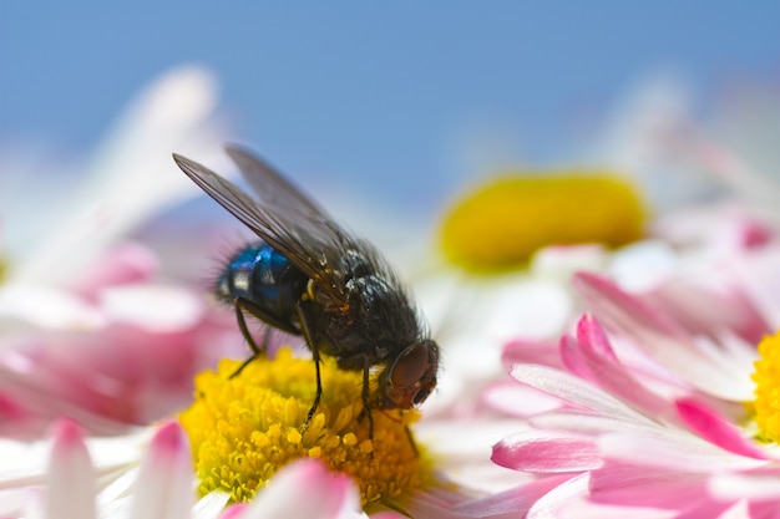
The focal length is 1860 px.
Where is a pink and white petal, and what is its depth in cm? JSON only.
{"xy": [130, 176], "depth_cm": 9.0}
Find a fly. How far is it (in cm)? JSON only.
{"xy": [320, 288], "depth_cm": 6.2}
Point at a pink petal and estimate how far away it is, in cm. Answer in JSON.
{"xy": [664, 339], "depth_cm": 6.8}
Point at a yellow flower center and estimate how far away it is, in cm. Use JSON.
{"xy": [274, 433], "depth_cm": 6.1}
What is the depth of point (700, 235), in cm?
9.4
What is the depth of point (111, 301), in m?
0.08
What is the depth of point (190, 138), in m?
0.09
